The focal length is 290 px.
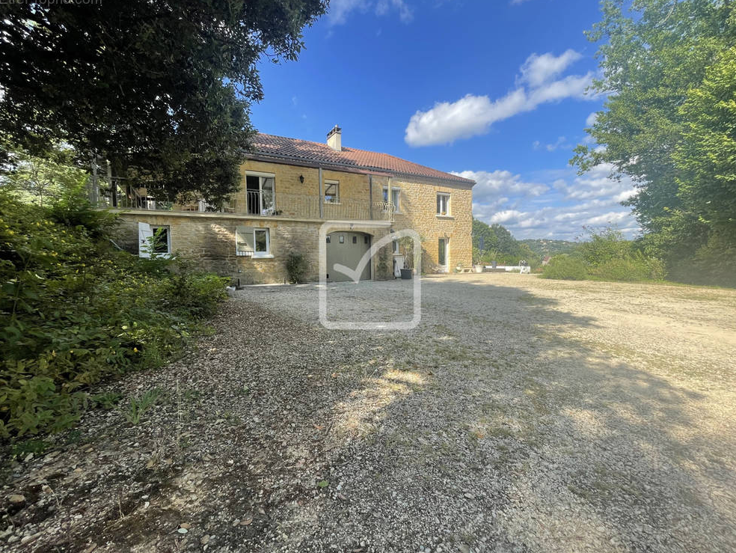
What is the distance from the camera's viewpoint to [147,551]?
3.66ft

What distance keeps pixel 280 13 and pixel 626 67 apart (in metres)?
21.9

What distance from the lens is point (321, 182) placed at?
12905 mm

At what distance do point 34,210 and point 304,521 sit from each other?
518cm

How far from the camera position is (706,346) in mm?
3639

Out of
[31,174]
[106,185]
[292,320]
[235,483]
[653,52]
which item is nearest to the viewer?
[235,483]

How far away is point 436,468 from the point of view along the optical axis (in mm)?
1620

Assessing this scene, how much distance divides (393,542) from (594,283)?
13.5m

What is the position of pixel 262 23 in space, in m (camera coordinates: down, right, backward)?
(-2.93, -1.22, -3.32)

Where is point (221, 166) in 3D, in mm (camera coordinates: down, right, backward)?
(-1971, -2621, -5159)

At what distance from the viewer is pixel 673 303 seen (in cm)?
663

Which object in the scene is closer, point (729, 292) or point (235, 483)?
point (235, 483)

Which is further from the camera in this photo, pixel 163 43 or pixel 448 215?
pixel 448 215

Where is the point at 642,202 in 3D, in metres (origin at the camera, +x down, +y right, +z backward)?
(-3.84, 14.13, -14.74)

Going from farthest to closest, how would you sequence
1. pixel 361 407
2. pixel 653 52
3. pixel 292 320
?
pixel 653 52
pixel 292 320
pixel 361 407

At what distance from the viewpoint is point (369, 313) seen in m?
5.55

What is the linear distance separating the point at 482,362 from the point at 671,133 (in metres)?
16.7

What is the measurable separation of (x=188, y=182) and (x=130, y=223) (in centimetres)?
616

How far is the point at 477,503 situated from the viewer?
1.39 meters

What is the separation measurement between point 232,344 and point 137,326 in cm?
97

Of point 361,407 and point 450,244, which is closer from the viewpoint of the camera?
point 361,407

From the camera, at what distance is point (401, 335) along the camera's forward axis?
412 cm

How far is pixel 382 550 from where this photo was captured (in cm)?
117
